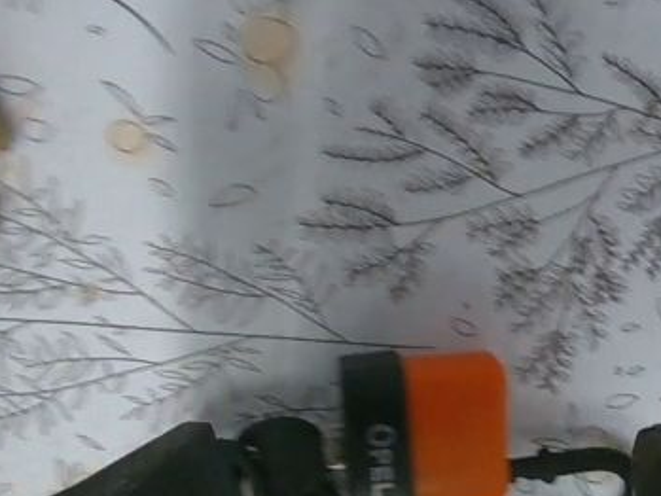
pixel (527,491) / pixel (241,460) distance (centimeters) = 8.3
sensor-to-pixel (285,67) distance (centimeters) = 21.0
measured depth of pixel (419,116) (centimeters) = 21.0
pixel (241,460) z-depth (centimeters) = 20.5
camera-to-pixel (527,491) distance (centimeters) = 22.5
